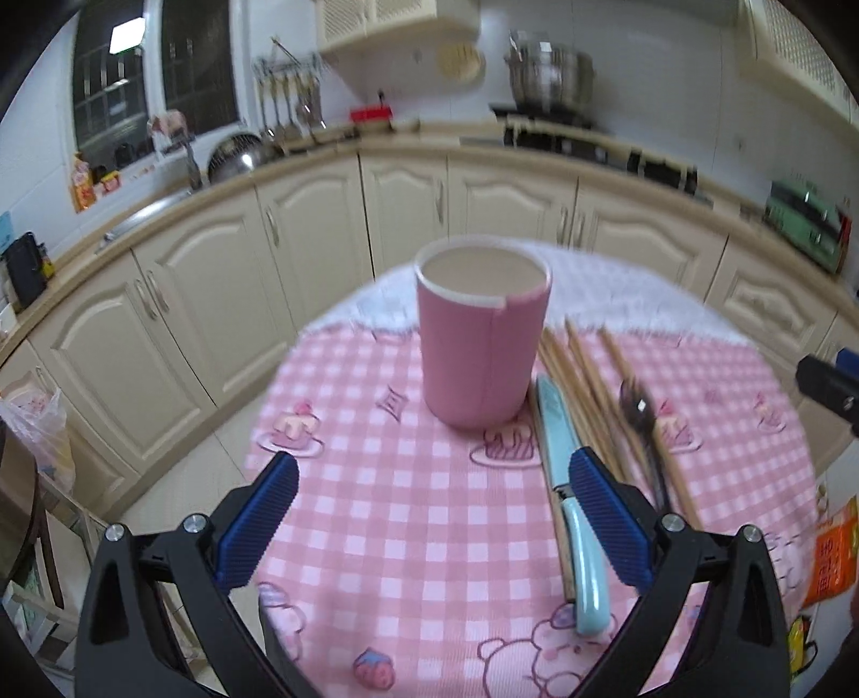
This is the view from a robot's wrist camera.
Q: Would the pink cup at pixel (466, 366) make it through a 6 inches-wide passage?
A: yes
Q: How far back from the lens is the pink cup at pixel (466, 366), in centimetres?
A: 20 centimetres
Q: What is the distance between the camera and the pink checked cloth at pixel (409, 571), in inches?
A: 6 inches
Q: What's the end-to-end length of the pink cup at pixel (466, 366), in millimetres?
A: 135 millimetres
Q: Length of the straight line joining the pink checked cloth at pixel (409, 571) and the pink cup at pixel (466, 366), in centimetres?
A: 13 centimetres
